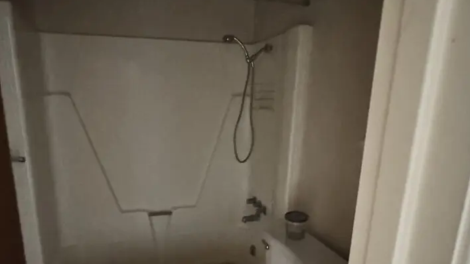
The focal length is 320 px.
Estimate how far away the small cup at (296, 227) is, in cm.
178.1
